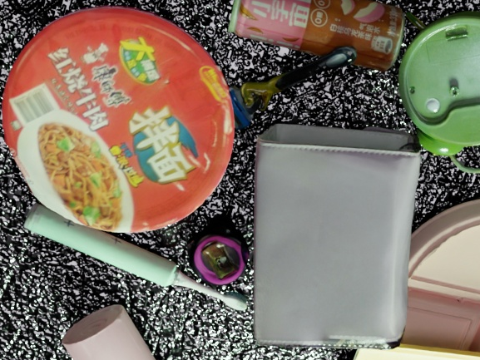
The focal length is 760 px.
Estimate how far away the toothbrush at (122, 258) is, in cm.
73.5
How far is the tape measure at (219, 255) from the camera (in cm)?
73.4
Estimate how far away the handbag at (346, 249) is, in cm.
70.6
